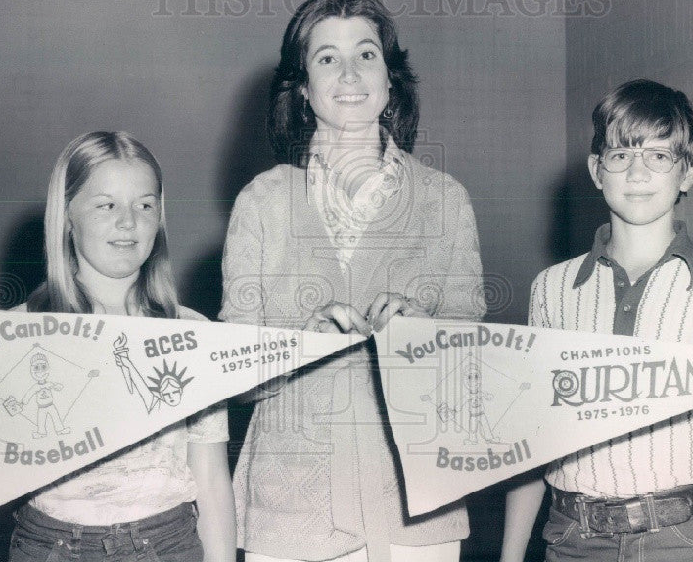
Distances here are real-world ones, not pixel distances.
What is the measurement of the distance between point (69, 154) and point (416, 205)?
684mm

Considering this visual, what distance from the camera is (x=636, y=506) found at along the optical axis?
1.64 m

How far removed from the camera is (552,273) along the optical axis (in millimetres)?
1875

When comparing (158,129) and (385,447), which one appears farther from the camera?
(158,129)

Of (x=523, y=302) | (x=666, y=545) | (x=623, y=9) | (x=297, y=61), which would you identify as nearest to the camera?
(x=666, y=545)

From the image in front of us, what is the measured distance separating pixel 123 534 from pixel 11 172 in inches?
119

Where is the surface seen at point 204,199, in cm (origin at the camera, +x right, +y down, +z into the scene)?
(-67, -38, 443)

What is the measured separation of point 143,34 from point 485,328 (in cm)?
295

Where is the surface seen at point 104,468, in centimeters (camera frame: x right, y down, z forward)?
(-46, 36, 181)

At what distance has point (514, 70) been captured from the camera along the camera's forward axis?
405 centimetres

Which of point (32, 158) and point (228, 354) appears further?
point (32, 158)

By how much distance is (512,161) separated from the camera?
13.5 ft

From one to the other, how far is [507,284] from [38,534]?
2.79 metres

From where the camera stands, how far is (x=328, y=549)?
173 cm

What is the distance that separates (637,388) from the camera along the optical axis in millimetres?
1797

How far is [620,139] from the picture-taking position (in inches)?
70.8

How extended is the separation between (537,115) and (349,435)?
2.58m

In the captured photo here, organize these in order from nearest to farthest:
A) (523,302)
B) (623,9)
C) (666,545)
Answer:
(666,545)
(623,9)
(523,302)

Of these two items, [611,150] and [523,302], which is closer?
[611,150]

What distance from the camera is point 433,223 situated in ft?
6.12

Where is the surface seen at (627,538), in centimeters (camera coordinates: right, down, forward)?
(50, 45, 164)

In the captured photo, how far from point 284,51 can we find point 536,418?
2.97ft

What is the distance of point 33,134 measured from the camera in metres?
4.28
